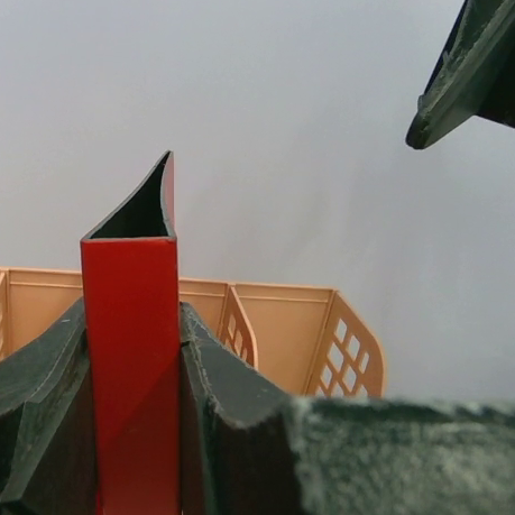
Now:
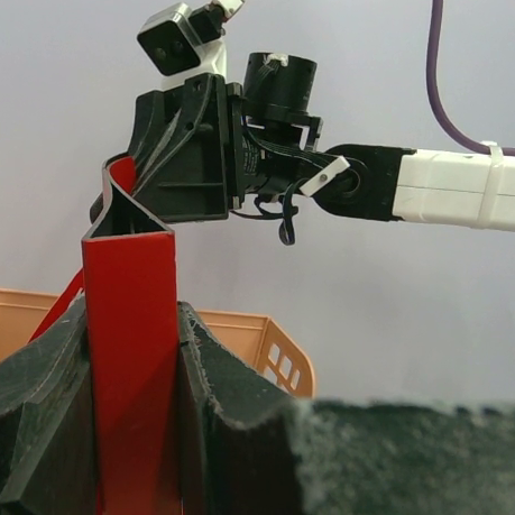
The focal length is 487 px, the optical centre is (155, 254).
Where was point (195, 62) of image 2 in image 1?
moved
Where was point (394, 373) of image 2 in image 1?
[484, 332]
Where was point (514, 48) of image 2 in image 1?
out of view
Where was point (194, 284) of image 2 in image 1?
[257, 242]
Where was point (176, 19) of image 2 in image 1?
moved
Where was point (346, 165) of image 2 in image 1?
moved
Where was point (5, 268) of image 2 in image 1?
[62, 232]
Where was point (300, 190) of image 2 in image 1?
moved
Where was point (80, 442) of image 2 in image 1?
on the gripper
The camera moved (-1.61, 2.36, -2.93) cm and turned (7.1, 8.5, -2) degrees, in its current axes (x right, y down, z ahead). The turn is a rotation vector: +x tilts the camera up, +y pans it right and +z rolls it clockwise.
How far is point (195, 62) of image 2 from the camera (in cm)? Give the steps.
Same point in image 1: it moved, so can't triangulate
Depth ≈ 36.6 cm
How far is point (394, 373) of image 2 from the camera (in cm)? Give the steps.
Same point in image 1: (484, 332)
Lens distortion: small
Corrected for the turn = (484, 332) rotated by (-7.1, -8.5, 2) degrees = (391, 396)
Parallax in y = 396 − 373 = 23 px
Pixels from centre = 396 − 254 = 142 px
Depth = (focal length × move down − pixels from centre × move ahead) / parallax = (487 × 2.36 − 142 × (-2.93)) / 23 = (1149.32 − (-416.06)) / 23 = 1565.38 / 23 = 68.1 cm
